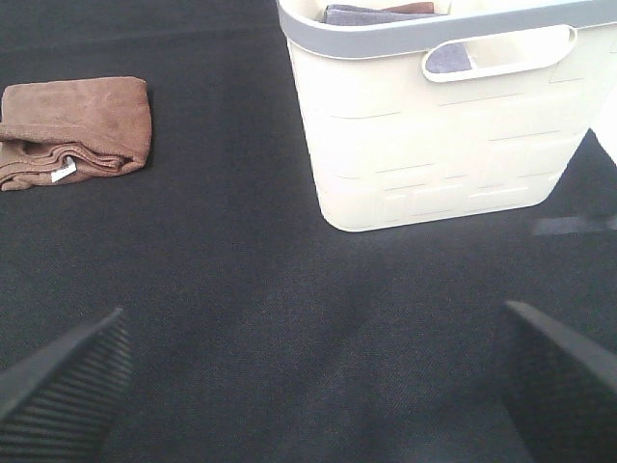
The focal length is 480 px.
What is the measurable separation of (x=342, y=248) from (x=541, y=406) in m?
0.342

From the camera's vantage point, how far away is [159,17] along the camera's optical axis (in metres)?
0.704

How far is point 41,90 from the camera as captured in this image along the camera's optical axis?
57.2cm

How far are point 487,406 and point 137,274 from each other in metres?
0.303

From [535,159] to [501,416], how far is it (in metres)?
0.198

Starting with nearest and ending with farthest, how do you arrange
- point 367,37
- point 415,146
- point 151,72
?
point 367,37 < point 415,146 < point 151,72

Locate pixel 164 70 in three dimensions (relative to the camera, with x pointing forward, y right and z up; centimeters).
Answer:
(62.3, -18.5, 18.5)

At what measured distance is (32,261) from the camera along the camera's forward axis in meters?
0.444

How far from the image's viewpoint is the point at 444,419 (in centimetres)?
34.1

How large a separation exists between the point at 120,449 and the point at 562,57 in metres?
0.391

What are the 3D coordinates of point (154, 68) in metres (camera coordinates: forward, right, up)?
(0.627, -0.199, 0.189)

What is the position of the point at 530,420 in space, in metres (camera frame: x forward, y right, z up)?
(0.098, 0.045, -0.041)

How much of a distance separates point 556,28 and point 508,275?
19.6cm

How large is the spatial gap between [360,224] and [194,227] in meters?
0.158

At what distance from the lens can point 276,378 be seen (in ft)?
1.197

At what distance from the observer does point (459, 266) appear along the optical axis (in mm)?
419

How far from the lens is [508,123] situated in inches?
13.80

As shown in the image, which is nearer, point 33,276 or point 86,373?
point 86,373

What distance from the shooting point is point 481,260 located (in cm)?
42.1

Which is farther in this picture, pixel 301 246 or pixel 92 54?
pixel 92 54

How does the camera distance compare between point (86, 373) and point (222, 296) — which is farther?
point (222, 296)

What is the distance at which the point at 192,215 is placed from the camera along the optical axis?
0.470m

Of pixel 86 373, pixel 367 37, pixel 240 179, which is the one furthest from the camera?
pixel 240 179
